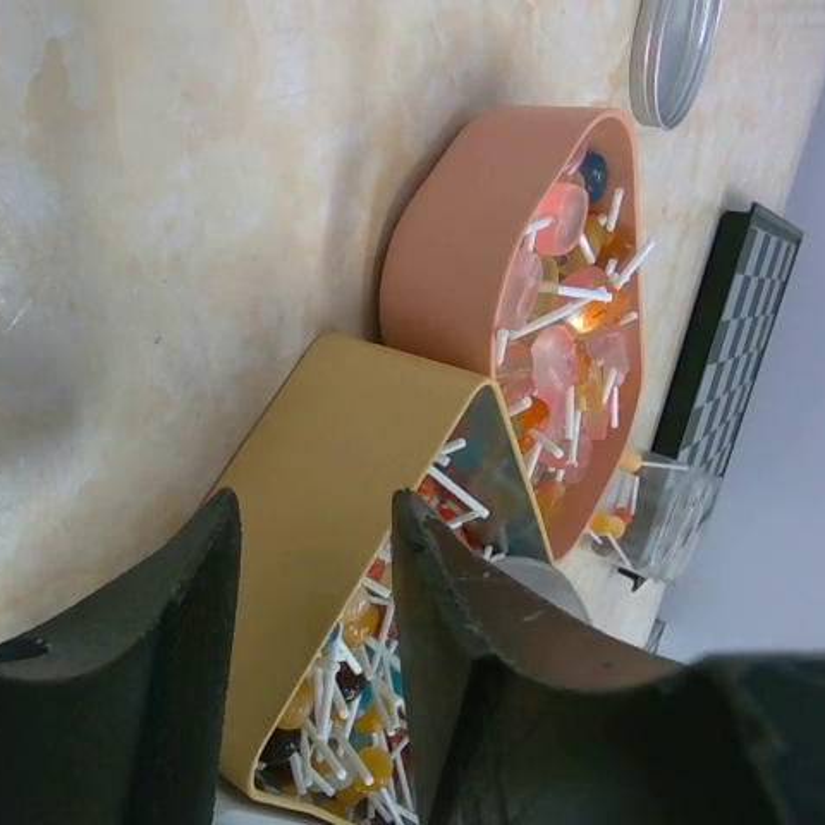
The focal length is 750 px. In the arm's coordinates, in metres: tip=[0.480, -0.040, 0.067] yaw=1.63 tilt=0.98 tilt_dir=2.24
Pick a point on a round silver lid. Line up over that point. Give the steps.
Round silver lid: at (681, 42)
Spot straight below the gripper: (164, 447)
Error right in the picture ≈ 0.323 m
Error up in the picture ≈ 0.111 m
Picture right, in the arm's axes = (cos(yaw), sin(yaw)) = (cos(1.63), sin(1.63)) = (-0.059, 0.998)
Picture up, in the arm's axes = (-sin(yaw), cos(yaw)) = (-0.998, -0.059)
Move = error right · picture right + error up · picture up = 0.323 · (-0.059, 0.998) + 0.111 · (-0.998, -0.059) = (-0.130, 0.316) m
Goal = tip + move = (0.480, -0.040) + (-0.130, 0.316) = (0.350, 0.276) m
Distance to move = √((-0.130)² + 0.316²) = 0.342 m
Lined up to begin with (within 0.02 m)? 0.342 ≥ 0.02, so no
